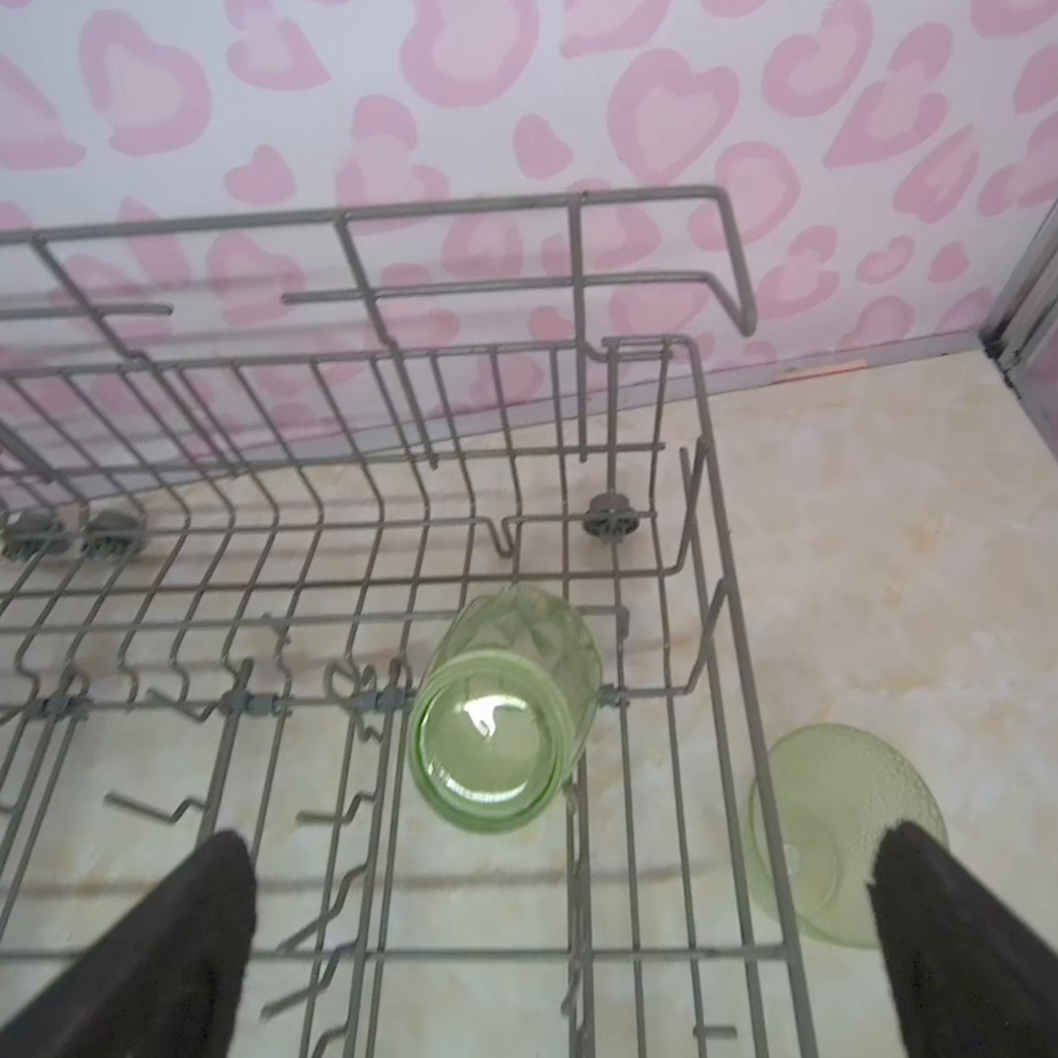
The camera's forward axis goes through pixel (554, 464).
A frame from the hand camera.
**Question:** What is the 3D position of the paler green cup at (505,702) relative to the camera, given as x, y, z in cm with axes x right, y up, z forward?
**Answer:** -2.0, -7.9, 26.0

